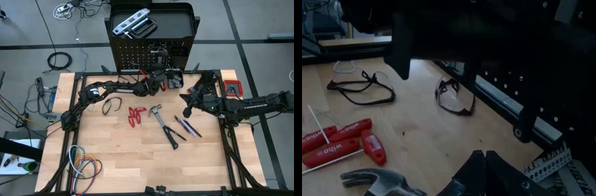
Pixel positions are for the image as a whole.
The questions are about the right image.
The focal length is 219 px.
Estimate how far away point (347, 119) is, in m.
0.40
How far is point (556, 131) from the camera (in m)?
0.39
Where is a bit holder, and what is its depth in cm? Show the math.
Pixel: (550, 164)
Opposite edges: (542, 154), (554, 172)
Size in pixels = sqrt((554 - 542)**2 + (172 - 154)**2) = 22 px
Physical size ~ 2.7 cm
Depth = focal length * physical size / size in pixels = 219 * 2.7 / 22 = 26.9 cm
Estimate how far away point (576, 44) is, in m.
0.16
